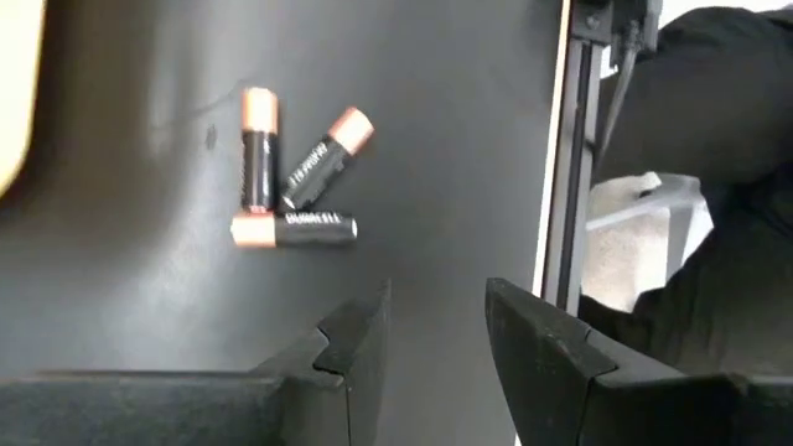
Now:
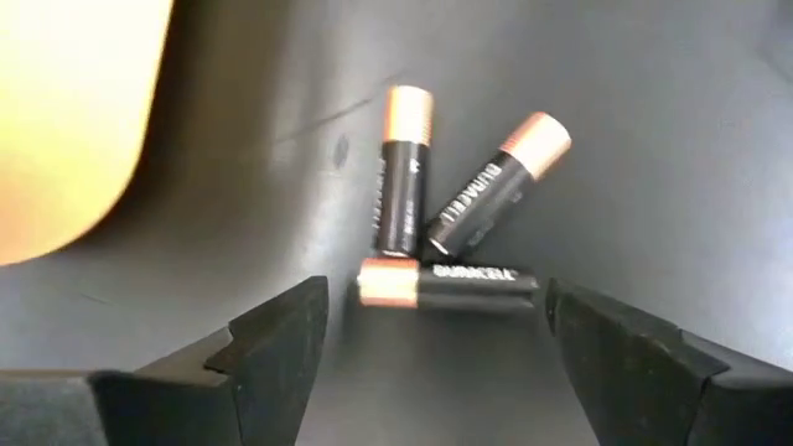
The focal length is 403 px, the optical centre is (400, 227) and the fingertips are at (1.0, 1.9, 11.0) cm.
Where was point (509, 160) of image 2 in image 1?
[333, 142]
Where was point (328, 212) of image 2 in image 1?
[205, 183]
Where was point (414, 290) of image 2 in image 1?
[273, 233]
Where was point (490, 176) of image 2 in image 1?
[320, 154]
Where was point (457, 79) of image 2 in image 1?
[295, 83]
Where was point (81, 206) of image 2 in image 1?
out of view
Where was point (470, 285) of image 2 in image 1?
[311, 227]
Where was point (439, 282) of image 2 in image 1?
[290, 227]
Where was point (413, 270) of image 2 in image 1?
[271, 221]
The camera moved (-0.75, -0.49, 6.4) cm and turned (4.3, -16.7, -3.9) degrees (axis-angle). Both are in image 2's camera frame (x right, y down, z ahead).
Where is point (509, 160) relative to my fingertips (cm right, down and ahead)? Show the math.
Same point in image 1: (333, 142)
Lens distortion: small
Corrected for the turn = (333, 142) rotated by (-4.3, 16.7, 3.9) degrees = (456, 173)
Parallax in x = 456 − 509 = -53 px
Pixels from centre = 456 − 400 = 56 px
Depth = (focal length × move right − pixels from centre × move ahead) ÷ parallax = (403 × (-0.75) − 56 × 6.4) ÷ (-53) = (-302.25 − 358.4) ÷ (-53) = -660.65 ÷ (-53) = 12.5 cm
Right of the camera = (x − centre x) × depth ÷ focal length = (509 − 400) × 12.5 ÷ 403 = 3.4 cm
Down from the camera = (y − centre y) × depth ÷ focal length = (160 − 227) × 12.5 ÷ 403 = -2.1 cm
From the fingertips = (right, down, depth) − fingertips = (3.4, -2.1, 12.5) − (1.0, 1.9, 11.0) = (2.4, -4.0, 1.5) cm
Between the fingers? no
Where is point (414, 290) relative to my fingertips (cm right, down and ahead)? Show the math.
Same point in image 1: (273, 233)
Lens distortion: small
Corrected for the turn = (273, 233) rotated by (-4.3, 16.7, 3.9) degrees = (393, 258)
Parallax in y = 258 − 290 = -32 px
Pixels from centre = 258 − 227 = 31 px
Depth = (focal length × move down − pixels from centre × move ahead) ÷ parallax = (403 × (-0.49) − 31 × 6.4) ÷ (-32) = (-197.47 − 198.4) ÷ (-32) = -395.87 ÷ (-32) = 12.4 cm
Right of the camera = (x − centre x) × depth ÷ focal length = (414 − 400) × 12.4 ÷ 403 = 0.4 cm
Down from the camera = (y − centre y) × depth ÷ focal length = (290 − 227) × 12.4 ÷ 403 = 1.9 cm
From the fingertips = (right, down, depth) − fingertips = (0.4, 1.9, 12.4) − (1.0, 1.9, 11.0) = (-0.6, 0.0, 1.4) cm
Between the fingers? maybe
